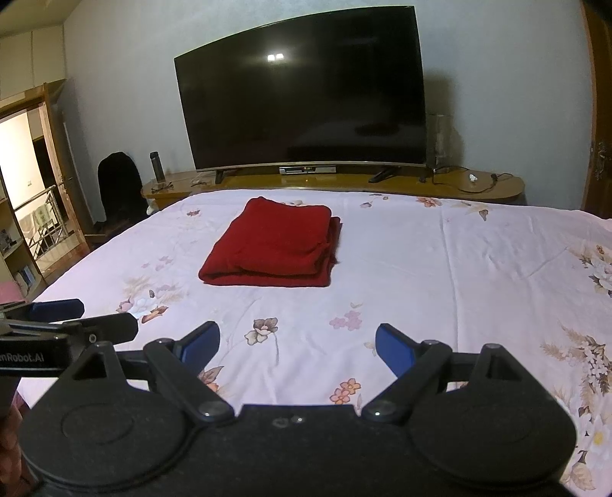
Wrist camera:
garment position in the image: (274, 243)
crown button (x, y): not in frame
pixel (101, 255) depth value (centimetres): 59
